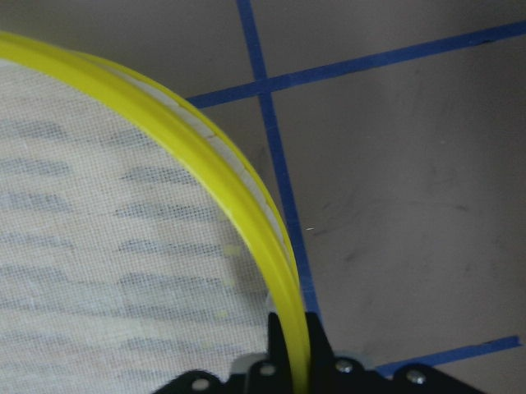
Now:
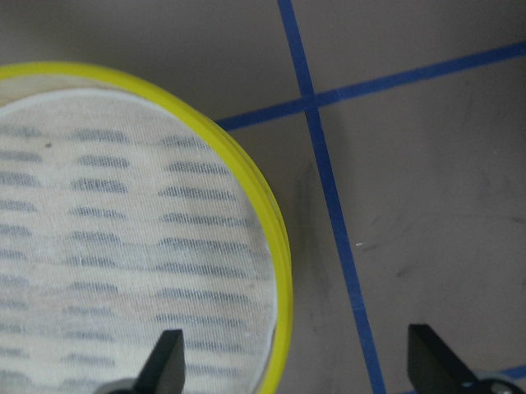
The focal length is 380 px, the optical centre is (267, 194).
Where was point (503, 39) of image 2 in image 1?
[453, 30]
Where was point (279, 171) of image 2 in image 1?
hidden
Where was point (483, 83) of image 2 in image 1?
[432, 72]
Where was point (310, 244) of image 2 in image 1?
hidden
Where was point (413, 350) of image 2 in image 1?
on the gripper
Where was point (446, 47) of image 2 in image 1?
[398, 35]
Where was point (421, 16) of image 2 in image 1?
[374, 4]
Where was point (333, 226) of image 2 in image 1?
[284, 211]
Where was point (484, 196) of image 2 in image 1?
[430, 183]
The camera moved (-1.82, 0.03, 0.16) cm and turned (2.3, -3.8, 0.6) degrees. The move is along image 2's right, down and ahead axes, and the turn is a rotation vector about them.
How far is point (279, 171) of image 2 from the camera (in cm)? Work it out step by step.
Match in image 1: hidden, so can't triangulate
Depth by eye ≈ 30.6 cm
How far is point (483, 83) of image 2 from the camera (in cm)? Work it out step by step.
Match in image 1: (432, 72)
Lens distortion: small
With the camera's turn undone = (432, 72) rotated by (-2.3, 3.8, -0.6) degrees = (459, 83)
Disparity in x = 459 - 483 = -24 px
Pixels from centre = 459 - 267 = 192 px
Depth = (focal length · move right - pixels from centre · move ahead) / disparity = (380 · (-1.82) - 192 · 0.16) / (-24) = (-691.6 - 30.72) / (-24) = -722.32 / (-24) = 30.1 cm
